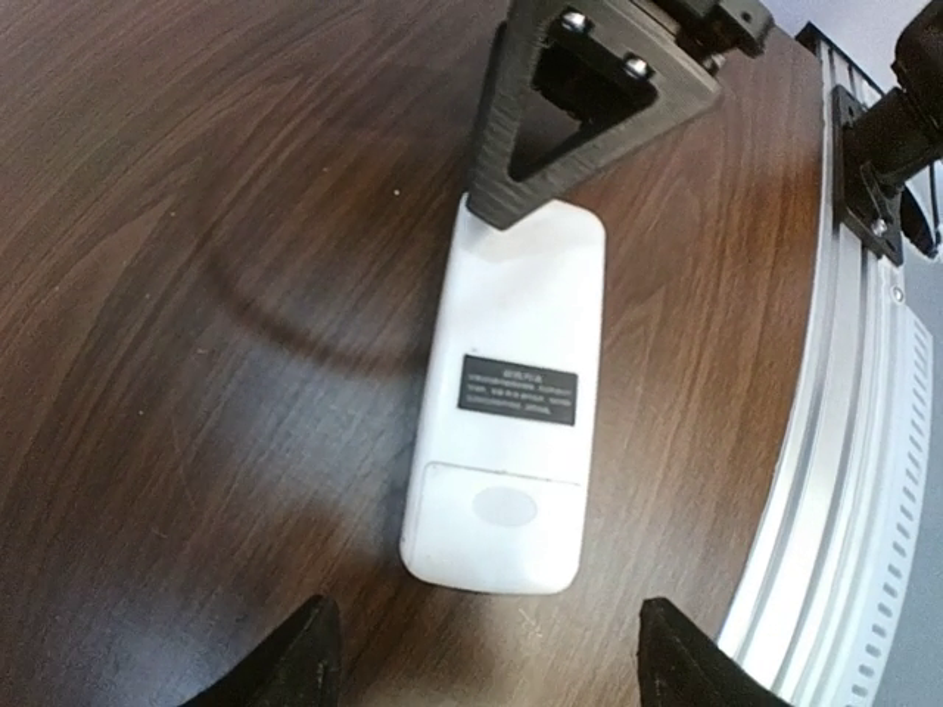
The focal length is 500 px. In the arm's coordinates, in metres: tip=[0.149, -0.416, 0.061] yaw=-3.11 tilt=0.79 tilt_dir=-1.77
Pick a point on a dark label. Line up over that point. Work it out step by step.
Dark label: at (495, 386)
Spot straight below the gripper: (448, 594)
Error right in the picture ≈ 0.010 m
Error up in the picture ≈ 0.063 m
Picture right, in the arm's axes = (cos(yaw), sin(yaw)) = (cos(-3.11), sin(-3.11)) = (-1.000, -0.032)
Picture up, in the arm's axes = (-sin(yaw), cos(yaw)) = (0.032, -1.000)
Move = error right × picture right + error up × picture up = 0.010 × (-1.000, -0.032) + 0.063 × (0.032, -1.000) = (-0.008, -0.063) m
Goal = tip + move = (0.149, -0.416) + (-0.008, -0.063) = (0.141, -0.479) m
Distance to move = √((-0.008)² + (-0.063)²) = 0.064 m
Lined up to begin with (within 0.02 m)? 0.064 ≥ 0.02, so no
